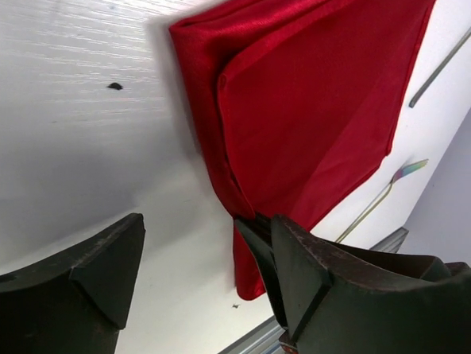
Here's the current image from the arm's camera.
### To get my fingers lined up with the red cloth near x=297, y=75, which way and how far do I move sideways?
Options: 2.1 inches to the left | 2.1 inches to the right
2.1 inches to the right

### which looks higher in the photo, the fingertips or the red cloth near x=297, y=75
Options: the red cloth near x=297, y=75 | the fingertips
the red cloth near x=297, y=75

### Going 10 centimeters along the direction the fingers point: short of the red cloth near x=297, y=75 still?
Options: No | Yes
No

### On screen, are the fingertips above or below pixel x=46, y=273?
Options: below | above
above

